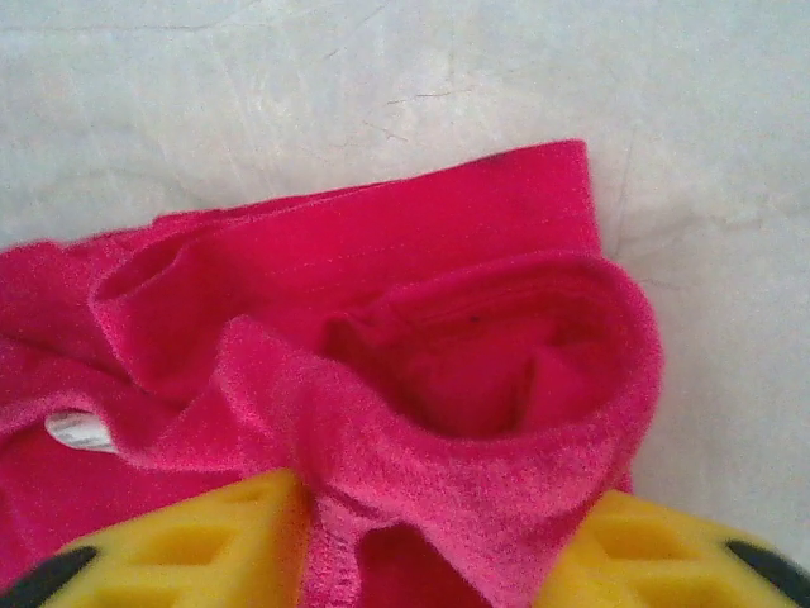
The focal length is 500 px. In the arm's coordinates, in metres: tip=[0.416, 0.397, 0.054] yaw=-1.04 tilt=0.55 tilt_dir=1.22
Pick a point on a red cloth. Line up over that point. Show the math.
Red cloth: pixel (425, 342)
Where the gripper would land: (455, 441)
Error right in the picture ≈ -0.005 m
Error up in the picture ≈ 0.026 m
Picture right, in the arm's axes = (cos(yaw), sin(yaw)) = (cos(-1.04), sin(-1.04)) = (0.506, -0.862)
Picture up, in the arm's axes = (-sin(yaw), cos(yaw)) = (0.862, 0.506)
Move = error right * picture right + error up * picture up = -0.005 * (0.506, -0.862) + 0.026 * (0.862, 0.506) = (0.020, 0.017) m
New position = tip + move = (0.416, 0.397) + (0.020, 0.017) = (0.436, 0.414) m
Length of the move = sqrt(0.020^2 + 0.017^2) = 0.026 m
Lined up before the move (within 0.02 m)? 0.026 >= 0.02, so no
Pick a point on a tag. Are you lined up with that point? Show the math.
Tag: pixel (77, 430)
Where the gripper would land: (455, 441)
Error right in the picture ≈ -0.098 m
Error up in the picture ≈ 0.001 m
Picture right, in the arm's axes = (cos(yaw), sin(yaw)) = (cos(-1.04), sin(-1.04)) = (0.506, -0.862)
Picture up, in the arm's axes = (-sin(yaw), cos(yaw)) = (0.862, 0.506)
Move = error right * picture right + error up * picture up = -0.098 * (0.506, -0.862) + 0.001 * (0.862, 0.506) = (-0.049, 0.085) m
New position = tip + move = (0.416, 0.397) + (-0.049, 0.085) = (0.367, 0.482) m
Length of the move = sqrt((-0.049)^2 + 0.085^2) = 0.098 m
Lined up (within 0.02 m)? 0.098 >= 0.02, so no
